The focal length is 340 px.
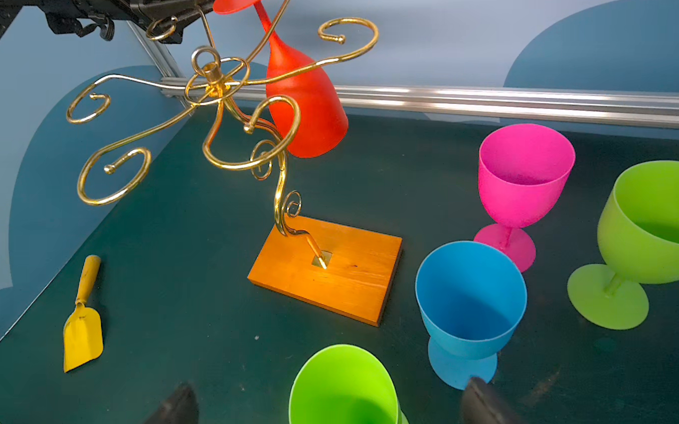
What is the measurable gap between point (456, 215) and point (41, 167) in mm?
822

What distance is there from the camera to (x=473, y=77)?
1.887 feet

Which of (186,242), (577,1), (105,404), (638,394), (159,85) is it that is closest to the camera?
(638,394)

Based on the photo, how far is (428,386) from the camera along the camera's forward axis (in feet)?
1.32

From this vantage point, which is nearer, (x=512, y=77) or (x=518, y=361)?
(x=518, y=361)

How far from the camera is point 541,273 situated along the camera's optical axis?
447 millimetres

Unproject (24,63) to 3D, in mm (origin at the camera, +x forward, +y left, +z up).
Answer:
(622, 614, 270)

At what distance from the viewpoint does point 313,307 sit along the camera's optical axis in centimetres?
49.3

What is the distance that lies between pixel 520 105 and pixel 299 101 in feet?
1.13

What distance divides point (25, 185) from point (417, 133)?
0.79m

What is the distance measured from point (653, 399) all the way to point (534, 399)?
0.10 m

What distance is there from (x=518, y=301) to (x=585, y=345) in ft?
0.57

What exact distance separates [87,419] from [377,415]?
448 mm

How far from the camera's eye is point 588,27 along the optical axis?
460 mm

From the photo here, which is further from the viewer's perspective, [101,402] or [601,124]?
[601,124]

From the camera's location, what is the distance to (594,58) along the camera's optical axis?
484 mm

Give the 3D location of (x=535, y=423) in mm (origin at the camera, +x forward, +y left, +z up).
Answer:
(360, -200, -202)

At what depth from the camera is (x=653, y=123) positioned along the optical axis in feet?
1.51

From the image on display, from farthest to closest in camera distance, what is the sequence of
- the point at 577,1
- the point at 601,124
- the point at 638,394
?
the point at 601,124
the point at 577,1
the point at 638,394

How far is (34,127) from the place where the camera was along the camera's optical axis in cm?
65.2

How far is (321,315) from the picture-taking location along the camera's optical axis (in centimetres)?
48.5

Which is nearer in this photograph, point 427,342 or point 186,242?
point 427,342

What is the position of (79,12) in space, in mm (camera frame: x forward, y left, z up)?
(340, 274, 196)
